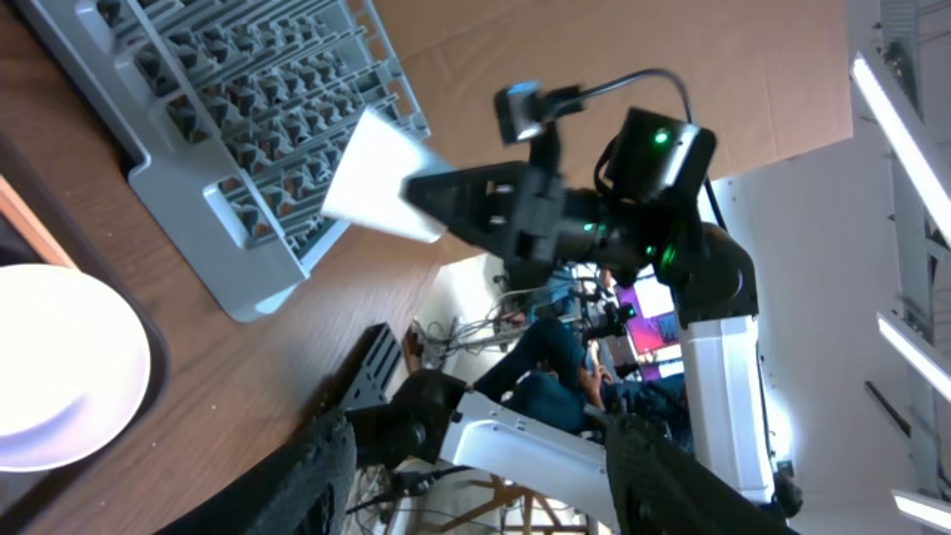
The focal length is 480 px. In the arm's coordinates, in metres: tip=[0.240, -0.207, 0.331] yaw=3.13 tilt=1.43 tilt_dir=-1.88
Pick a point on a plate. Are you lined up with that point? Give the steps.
Plate: at (75, 342)
Going straight down, the gripper lands: left of the image
Offset right in the image ≈ 0.043 m
Offset up in the image ≈ 0.148 m
Image right, in the arm's axes = (cos(yaw), sin(yaw)) = (cos(3.13), sin(3.13)) = (-1.000, 0.012)
Image up, in the arm's axes = (-sin(yaw), cos(yaw)) = (-0.012, -1.000)
Move = offset right × image right + offset up × image up = 0.043 × (-1.000, 0.012) + 0.148 × (-0.012, -1.000) = (-0.045, -0.147) m
Target = tip + move = (0.240, -0.207) + (-0.045, -0.147) = (0.195, -0.354) m
Length of the move = √((-0.045)² + (-0.147)²) = 0.154 m
Lined up (within 0.02 m)? 0.154 ≥ 0.02, so no
